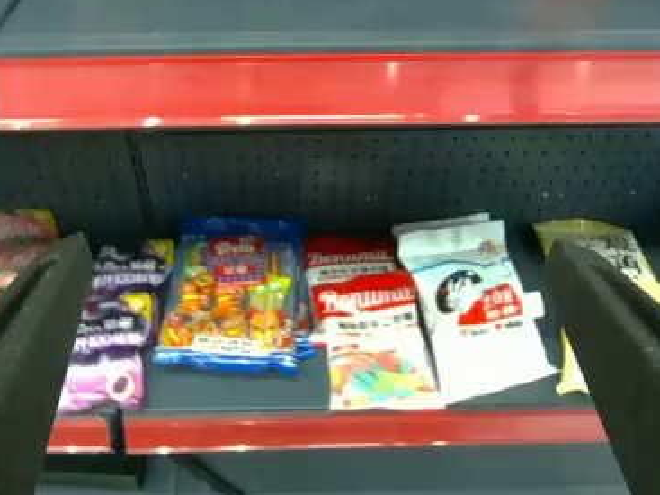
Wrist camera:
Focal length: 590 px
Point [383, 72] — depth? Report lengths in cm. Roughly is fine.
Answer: Approximately 35 cm.
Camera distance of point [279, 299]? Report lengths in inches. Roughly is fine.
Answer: Approximately 28 in.
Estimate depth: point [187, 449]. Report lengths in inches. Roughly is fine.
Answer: Approximately 24 in.
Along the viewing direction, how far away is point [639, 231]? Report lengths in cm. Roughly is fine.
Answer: Approximately 87 cm.
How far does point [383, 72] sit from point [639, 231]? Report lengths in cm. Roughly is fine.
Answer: Approximately 66 cm.
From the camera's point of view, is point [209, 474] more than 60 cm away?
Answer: Yes.
